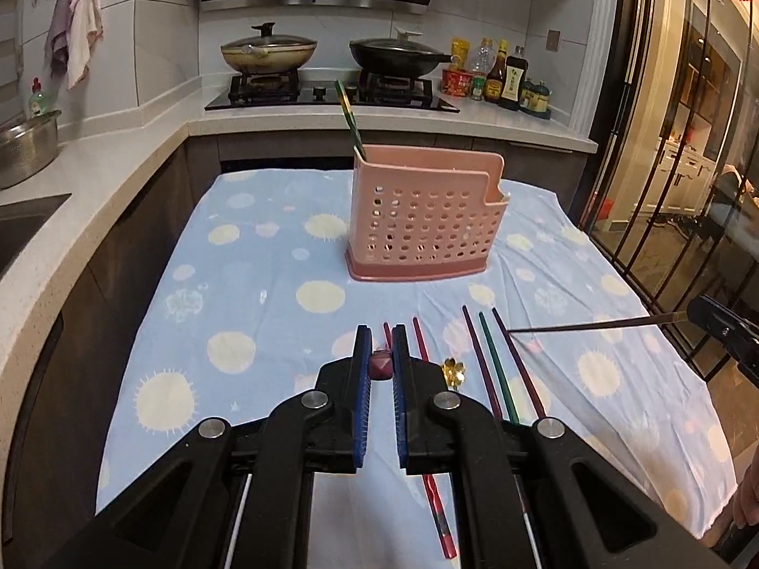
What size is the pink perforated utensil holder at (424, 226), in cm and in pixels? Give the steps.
Actual span ≈ 16.1 cm
Opposite edges: (424, 279), (431, 148)
Apparent span = √((431 - 424)² + (279 - 148)²) = 131 px
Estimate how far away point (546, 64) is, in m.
1.191
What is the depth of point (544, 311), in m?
0.385
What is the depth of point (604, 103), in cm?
96.0
